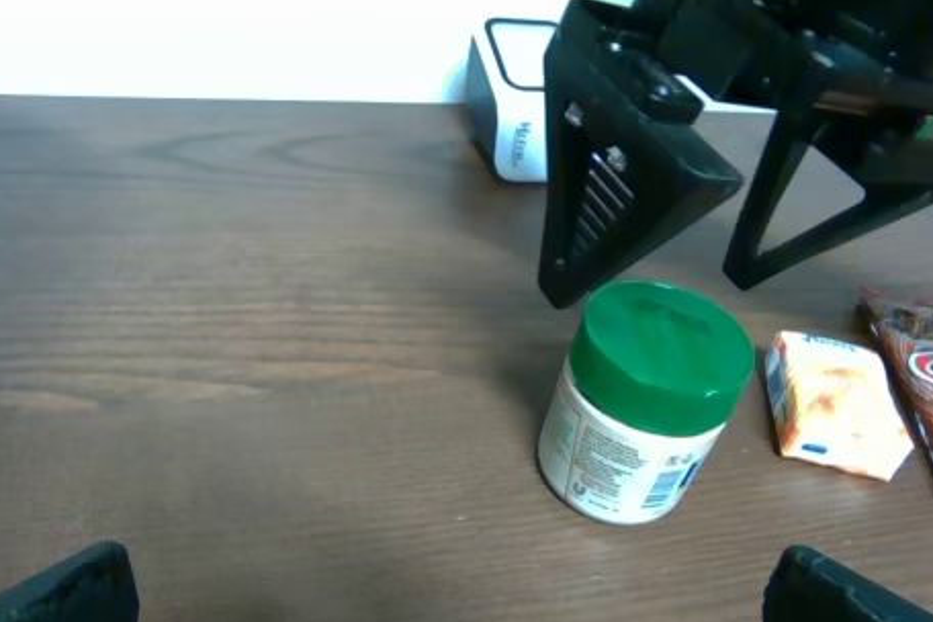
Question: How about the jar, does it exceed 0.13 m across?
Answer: nope

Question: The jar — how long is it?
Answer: ~0.099 m

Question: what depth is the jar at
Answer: ~0.238 m

